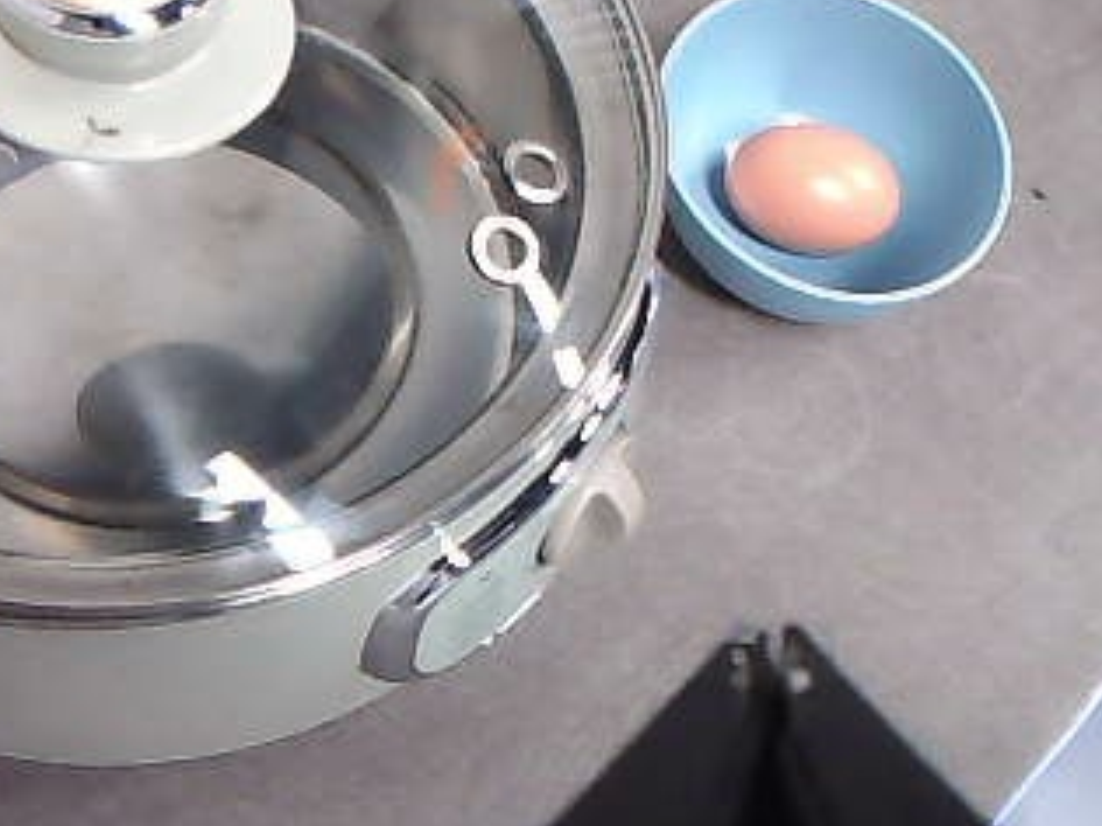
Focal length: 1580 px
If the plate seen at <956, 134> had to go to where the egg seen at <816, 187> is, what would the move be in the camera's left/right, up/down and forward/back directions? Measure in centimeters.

left 4.8; down 2.0; back 2.3

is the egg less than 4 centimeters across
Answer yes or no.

no

